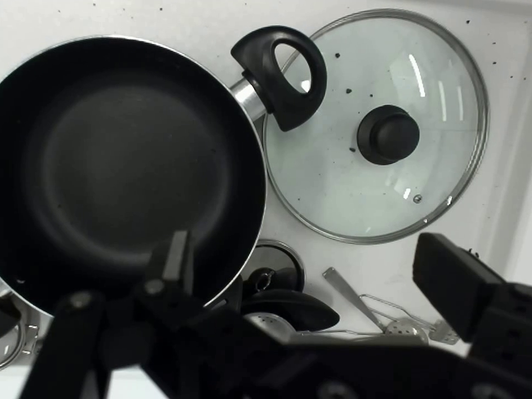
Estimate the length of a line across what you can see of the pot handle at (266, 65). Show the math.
Actual span ≈ 8.3 cm
Endpoints: (235, 44), (321, 101)
Span in the image = √((321 − 235)² + (101 − 44)²) = 103 px
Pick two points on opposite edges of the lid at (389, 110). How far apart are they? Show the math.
Actual span ≈ 25.6 cm
Endpoints: (320, 233), (438, 24)
Span in the image = √((438 − 320)² + (233 − 24)²) = 240 px
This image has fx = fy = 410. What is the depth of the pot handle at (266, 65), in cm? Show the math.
Distance from the camera = focal length × actual span / span in the image = 410 × 8.3 / 103 = 33.0 cm
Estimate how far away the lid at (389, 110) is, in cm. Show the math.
Distance from the camera = focal length × actual span / span in the image = 410 × 25.6 / 240 = 43.7 cm
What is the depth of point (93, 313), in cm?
10.3
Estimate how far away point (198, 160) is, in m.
0.441
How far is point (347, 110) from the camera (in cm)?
44.7
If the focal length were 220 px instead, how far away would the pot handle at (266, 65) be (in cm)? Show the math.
Distance from the camera = focal length × actual span / span in the image = 220 × 8.3 / 103 = 17.7 cm
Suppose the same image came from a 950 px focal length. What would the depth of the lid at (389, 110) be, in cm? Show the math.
Distance from the camera = focal length × actual span / span in the image = 950 × 25.6 / 240 = 101.3 cm
